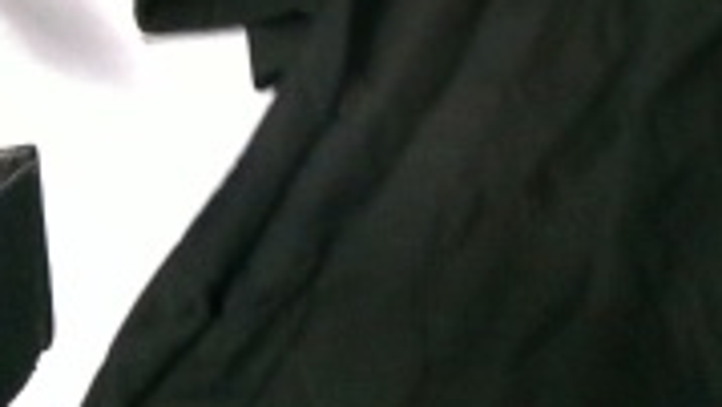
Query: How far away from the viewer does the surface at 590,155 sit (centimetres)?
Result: 21.1 centimetres
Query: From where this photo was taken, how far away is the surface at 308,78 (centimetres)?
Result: 25.9 centimetres
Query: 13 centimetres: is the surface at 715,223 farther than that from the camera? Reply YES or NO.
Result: YES
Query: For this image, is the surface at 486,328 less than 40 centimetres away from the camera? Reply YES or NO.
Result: YES
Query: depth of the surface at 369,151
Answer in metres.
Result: 0.239 metres
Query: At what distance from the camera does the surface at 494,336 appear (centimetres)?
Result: 20.1 centimetres
